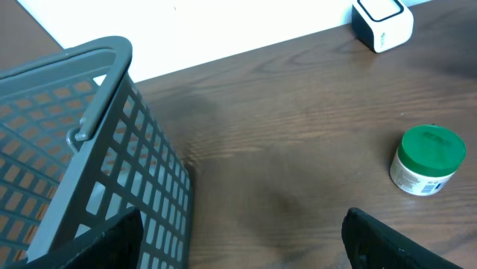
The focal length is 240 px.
Tell me the sideways offset of the green-lidded white jar located at <429, 156> relative to the end effector. Answer in mm.
232 to the right
Tell me the sideways offset of the basket located at <78, 89> relative to the end effector. Answer in mm.
229 to the left
How far does the arm still need to advance before the fingertips are even with the basket located at <78, 89>? Answer in mm. Leave out the unit.
262
Along the gripper's pointing direction, how far is the fingertip plane from the green-lidded white jar located at <429, 156>? Answer in mm. Leave out the unit.
182
